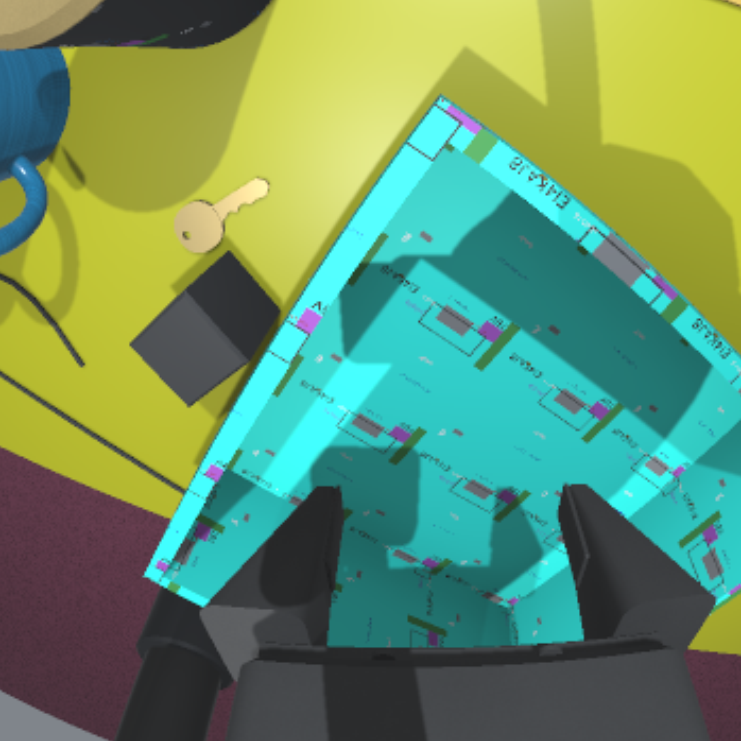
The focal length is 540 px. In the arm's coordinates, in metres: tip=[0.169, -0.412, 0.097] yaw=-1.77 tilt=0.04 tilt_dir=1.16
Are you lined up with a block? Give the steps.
Block: at (207, 330)
Spot straight below the gripper: (449, 342)
Error right in the picture ≈ -0.089 m
Error up in the picture ≈ 0.029 m
Picture right, in the arm's axes = (cos(yaw), sin(yaw)) = (cos(-1.77), sin(-1.77)) = (-0.198, -0.980)
Picture up, in the arm's axes = (-sin(yaw), cos(yaw)) = (0.980, -0.198)
Move = error right * picture right + error up * picture up = -0.089 * (-0.198, -0.980) + 0.029 * (0.980, -0.198) = (0.046, 0.081) m
Target = tip + move = (0.169, -0.412) + (0.046, 0.081) = (0.215, -0.331) m
Length of the move = sqrt(0.046^2 + 0.081^2) = 0.093 m
Lined up (within 0.02 m)? 0.093 >= 0.02, so no
